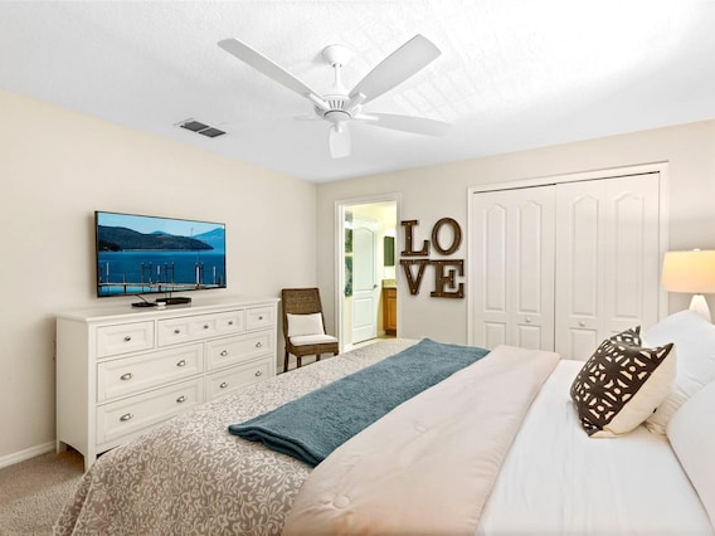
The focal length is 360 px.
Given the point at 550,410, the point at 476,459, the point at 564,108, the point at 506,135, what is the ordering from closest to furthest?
the point at 476,459 < the point at 550,410 < the point at 564,108 < the point at 506,135

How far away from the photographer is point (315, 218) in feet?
16.4

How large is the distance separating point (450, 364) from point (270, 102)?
2.09 metres

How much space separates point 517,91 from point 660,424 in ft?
6.56

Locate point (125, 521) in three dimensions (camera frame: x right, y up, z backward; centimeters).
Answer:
(-83, -91, -132)

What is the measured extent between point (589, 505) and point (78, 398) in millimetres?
2857

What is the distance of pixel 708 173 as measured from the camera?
109 inches

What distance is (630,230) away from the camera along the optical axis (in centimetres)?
306

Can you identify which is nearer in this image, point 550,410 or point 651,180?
point 550,410

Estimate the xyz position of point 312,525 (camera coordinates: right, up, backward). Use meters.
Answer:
(-0.11, -0.64, -0.91)

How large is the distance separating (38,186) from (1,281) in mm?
671

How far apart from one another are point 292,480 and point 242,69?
2.08 m

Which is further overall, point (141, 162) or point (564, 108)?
point (141, 162)

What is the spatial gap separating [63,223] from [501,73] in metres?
3.14

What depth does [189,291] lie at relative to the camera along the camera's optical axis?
11.2 feet

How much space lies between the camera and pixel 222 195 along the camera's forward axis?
3805 millimetres

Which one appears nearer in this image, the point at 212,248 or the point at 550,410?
the point at 550,410

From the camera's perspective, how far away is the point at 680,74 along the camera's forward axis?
213cm

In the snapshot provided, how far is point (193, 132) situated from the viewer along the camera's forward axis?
3.11m

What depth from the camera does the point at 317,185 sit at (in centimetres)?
499

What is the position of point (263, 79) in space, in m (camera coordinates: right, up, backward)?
(-0.56, 1.13, -2.19)

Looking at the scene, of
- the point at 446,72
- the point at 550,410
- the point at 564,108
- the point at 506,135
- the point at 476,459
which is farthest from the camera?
the point at 506,135

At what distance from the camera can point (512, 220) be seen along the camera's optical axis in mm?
3587
